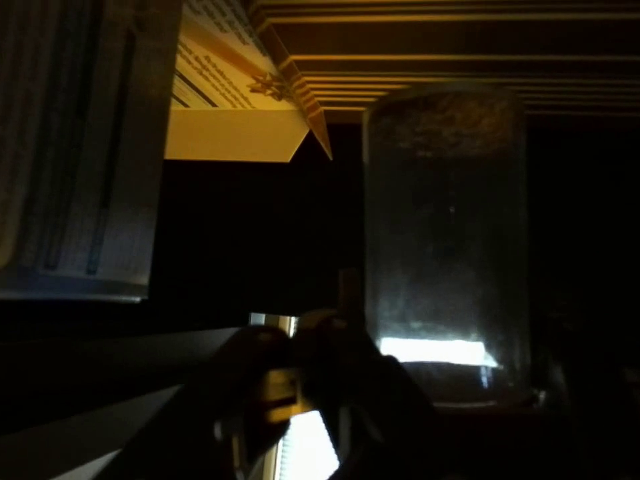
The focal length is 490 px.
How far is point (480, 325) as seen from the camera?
12.2 cm

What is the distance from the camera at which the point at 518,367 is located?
0.404ft

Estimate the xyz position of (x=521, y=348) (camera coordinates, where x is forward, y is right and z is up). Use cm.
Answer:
(12.4, 5.1, -2.8)

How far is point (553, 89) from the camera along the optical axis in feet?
0.807

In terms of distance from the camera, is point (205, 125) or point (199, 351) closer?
point (199, 351)

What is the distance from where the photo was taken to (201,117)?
1.067 feet

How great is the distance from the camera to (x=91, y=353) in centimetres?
18.2

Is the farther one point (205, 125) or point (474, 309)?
point (205, 125)

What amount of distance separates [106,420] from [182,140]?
201 mm

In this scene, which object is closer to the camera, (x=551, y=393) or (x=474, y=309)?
(x=551, y=393)

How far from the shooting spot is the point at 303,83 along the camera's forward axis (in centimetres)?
25.6

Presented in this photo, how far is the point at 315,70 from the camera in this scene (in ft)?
0.805

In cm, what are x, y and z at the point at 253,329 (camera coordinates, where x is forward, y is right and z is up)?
(11.8, -1.6, -2.1)

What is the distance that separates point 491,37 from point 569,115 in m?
0.095

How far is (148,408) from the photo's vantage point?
0.204 metres

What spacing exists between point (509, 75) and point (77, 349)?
0.732 ft

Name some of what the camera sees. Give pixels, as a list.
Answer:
- printed box (33, 147)
- clear cylindrical spice shaker (447, 247)
